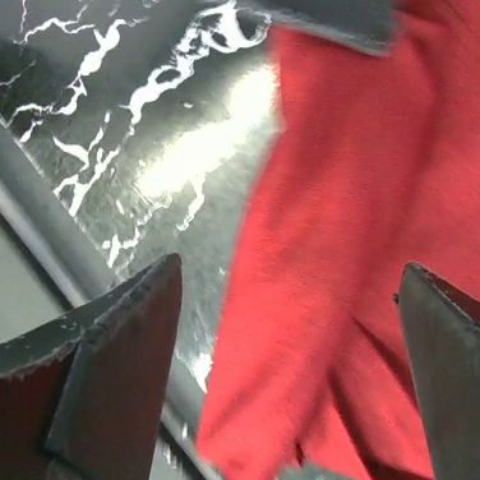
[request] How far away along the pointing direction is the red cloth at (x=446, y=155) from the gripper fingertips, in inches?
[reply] Still 2.9 inches.
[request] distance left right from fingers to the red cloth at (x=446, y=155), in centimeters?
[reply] Probably 6.9 centimeters to the right.
